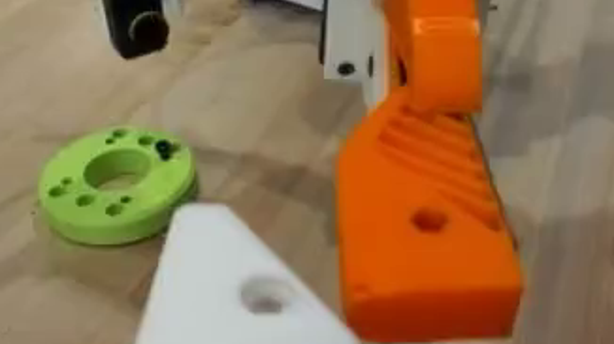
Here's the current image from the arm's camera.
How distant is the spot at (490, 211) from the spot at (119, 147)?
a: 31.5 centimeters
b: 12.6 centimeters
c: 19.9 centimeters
a
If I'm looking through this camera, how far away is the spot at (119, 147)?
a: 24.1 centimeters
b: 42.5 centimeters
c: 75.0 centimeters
b
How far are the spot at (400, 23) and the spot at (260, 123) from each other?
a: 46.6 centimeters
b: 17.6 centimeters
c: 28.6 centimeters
c
